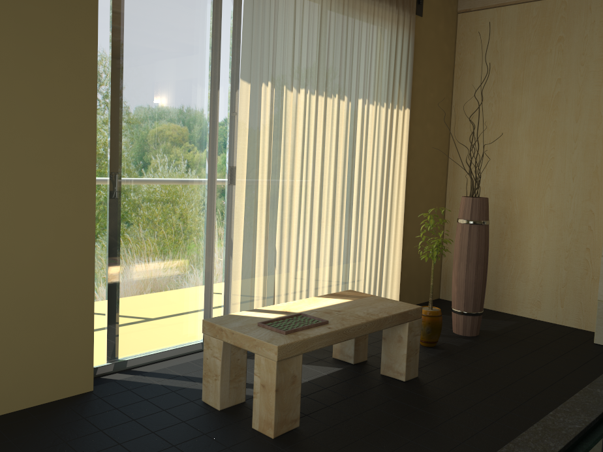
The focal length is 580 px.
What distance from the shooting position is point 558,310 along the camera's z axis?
14.8ft

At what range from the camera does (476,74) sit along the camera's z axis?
192 inches

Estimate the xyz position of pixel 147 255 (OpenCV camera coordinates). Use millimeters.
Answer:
(-851, 162, 3201)

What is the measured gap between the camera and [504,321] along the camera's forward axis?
4544 mm

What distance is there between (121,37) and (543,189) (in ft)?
10.9

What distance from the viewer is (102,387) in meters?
2.90

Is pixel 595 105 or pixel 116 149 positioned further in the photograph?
pixel 595 105

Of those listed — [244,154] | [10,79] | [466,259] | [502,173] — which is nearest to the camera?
[10,79]

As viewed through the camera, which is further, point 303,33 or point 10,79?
point 303,33

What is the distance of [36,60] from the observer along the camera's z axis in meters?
2.49

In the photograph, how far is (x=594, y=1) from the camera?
422 cm

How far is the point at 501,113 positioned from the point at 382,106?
3.81ft

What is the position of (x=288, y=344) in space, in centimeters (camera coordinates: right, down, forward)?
(-5, 50, 246)

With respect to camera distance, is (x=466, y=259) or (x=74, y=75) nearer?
(x=74, y=75)

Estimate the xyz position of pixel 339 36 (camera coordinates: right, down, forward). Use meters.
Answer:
(0.25, -1.26, 3.84)

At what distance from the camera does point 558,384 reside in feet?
10.6

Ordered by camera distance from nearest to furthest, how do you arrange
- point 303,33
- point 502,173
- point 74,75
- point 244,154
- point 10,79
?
point 10,79 < point 74,75 < point 244,154 < point 303,33 < point 502,173

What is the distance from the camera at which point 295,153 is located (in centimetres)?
365

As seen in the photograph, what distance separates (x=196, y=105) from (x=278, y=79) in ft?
1.74

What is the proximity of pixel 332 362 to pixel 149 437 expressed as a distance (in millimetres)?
1304

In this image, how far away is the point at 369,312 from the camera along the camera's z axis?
303 centimetres

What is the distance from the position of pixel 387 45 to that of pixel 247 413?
9.23 feet

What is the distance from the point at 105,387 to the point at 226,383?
0.67 m
